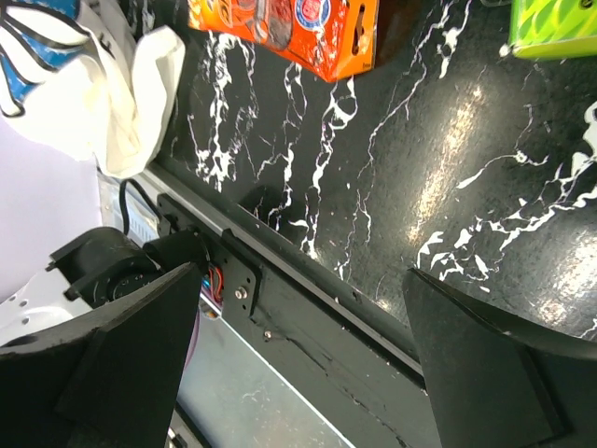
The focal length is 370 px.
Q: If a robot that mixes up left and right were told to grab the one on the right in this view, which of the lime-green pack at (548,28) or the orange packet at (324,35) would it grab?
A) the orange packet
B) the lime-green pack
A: A
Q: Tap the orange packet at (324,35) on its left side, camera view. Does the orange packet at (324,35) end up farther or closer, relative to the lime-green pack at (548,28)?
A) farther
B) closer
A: B
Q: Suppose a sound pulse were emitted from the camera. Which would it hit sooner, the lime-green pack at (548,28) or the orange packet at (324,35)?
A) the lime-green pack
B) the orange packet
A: A
